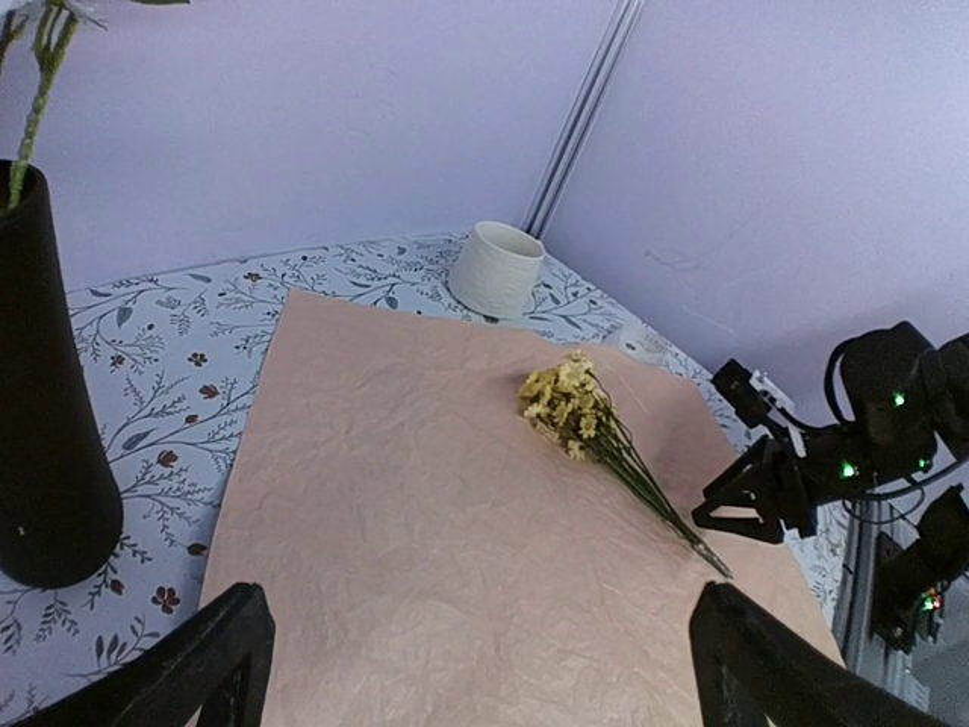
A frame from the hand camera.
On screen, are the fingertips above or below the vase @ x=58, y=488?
Below.
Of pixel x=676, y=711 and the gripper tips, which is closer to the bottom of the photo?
Pixel x=676, y=711.
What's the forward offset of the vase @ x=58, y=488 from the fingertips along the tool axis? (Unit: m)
0.074 m.
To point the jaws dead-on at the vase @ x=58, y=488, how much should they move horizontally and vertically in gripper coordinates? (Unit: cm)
19.8 cm left / 4.6 cm down.
